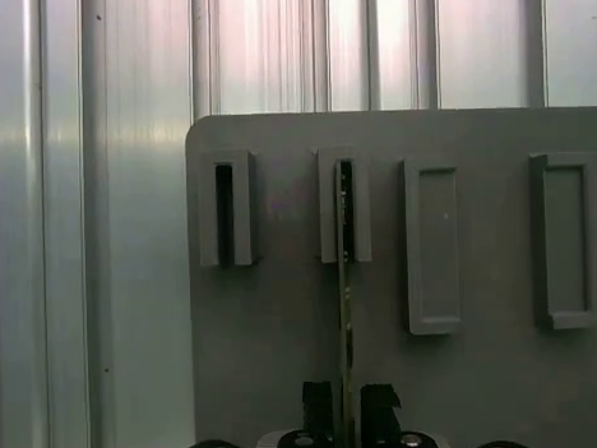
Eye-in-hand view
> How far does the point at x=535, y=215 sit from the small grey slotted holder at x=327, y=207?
74 mm
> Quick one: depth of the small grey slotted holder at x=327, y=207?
157 mm
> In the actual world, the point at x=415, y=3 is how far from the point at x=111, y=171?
126 mm
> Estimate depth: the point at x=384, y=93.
180 mm
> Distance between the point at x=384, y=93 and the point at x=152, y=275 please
105 mm
